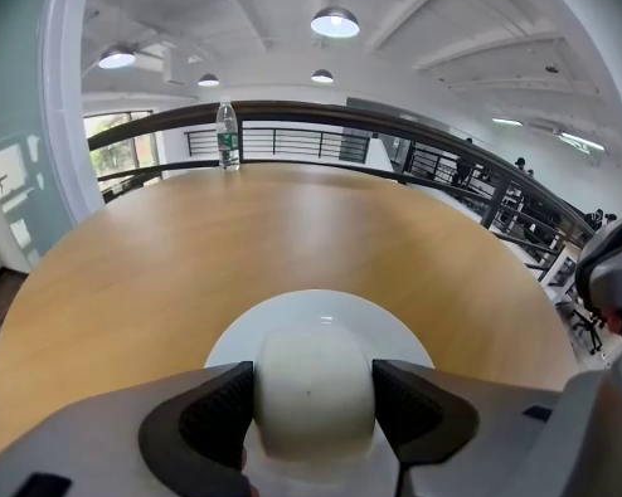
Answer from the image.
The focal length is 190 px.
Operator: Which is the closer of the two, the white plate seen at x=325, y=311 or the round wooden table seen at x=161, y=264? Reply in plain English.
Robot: Of the white plate seen at x=325, y=311 and the round wooden table seen at x=161, y=264, the one in front from the camera's view is the white plate.
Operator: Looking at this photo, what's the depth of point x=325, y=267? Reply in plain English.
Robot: From where the picture was taken, point x=325, y=267 is about 0.199 metres away.
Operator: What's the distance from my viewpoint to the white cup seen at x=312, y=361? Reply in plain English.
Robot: The photo places the white cup seen at x=312, y=361 at a depth of 0.072 metres.
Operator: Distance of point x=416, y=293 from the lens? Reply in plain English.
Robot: Seen from the camera, point x=416, y=293 lies at a depth of 0.177 metres.
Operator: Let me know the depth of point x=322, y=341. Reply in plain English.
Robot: Point x=322, y=341 appears at a camera distance of 0.081 metres.
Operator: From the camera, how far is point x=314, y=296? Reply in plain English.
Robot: The depth of point x=314, y=296 is 0.157 metres.
